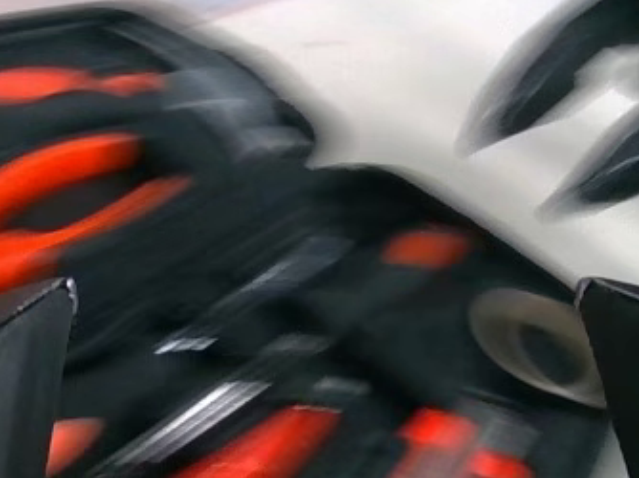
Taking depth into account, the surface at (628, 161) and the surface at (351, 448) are 12.4cm apart.
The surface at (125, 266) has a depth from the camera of 22.0cm.
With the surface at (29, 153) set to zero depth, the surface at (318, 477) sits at -4.4cm.
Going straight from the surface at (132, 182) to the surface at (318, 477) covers 12.2cm.
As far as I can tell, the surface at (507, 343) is 26.5cm from the camera.
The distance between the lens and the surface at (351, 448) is 21.0cm.
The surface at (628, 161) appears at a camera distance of 24.1cm.
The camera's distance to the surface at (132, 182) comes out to 26.1cm.
